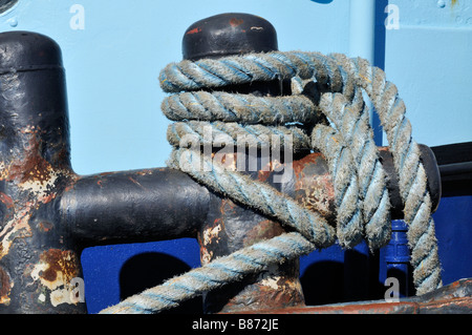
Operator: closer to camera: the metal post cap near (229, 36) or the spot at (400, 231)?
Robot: metal post cap near (229, 36)
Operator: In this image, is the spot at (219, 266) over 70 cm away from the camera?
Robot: Yes.
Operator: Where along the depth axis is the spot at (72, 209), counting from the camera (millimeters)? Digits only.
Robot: 1157
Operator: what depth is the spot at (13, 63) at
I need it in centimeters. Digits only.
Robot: 115.6
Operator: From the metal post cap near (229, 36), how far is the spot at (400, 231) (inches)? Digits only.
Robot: 24.0
